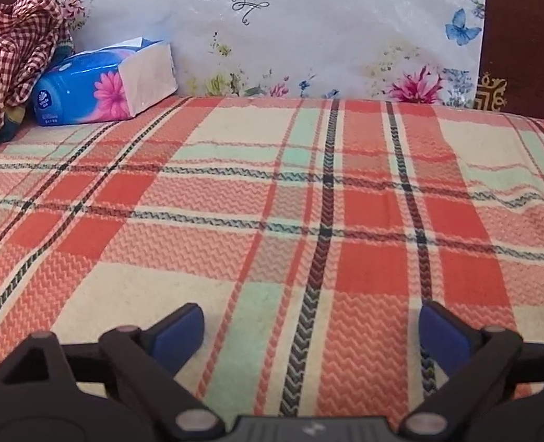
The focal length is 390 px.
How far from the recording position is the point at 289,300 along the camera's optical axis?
162mm

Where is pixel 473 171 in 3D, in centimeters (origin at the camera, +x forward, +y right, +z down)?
(23.9, 13.7, -3.4)

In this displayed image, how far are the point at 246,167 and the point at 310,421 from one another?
0.667 feet

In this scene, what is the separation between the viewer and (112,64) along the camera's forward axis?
1.011 ft

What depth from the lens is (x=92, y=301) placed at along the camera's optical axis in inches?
6.42

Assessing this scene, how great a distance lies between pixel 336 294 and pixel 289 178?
0.319 feet

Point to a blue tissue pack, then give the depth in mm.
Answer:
(104, 87), 320 mm

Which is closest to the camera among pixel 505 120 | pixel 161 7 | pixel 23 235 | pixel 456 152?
pixel 23 235

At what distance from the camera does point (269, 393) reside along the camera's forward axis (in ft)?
0.413

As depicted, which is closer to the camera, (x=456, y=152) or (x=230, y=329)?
(x=230, y=329)

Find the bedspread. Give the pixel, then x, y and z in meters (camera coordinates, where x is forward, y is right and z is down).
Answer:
(269, 204), at (0.218, -0.002, -0.009)

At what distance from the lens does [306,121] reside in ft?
1.006

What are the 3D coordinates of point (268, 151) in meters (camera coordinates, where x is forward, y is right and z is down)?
(0.267, -0.003, -0.048)

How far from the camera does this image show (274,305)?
0.159 metres

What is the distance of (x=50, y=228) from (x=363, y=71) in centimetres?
31.1

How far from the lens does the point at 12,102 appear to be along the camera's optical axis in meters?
0.315

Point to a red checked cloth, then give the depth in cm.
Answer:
(2,58), 27.9 cm

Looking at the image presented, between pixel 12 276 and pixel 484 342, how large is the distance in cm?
21.5

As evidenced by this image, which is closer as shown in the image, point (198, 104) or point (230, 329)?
point (230, 329)

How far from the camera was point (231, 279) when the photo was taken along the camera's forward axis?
172mm
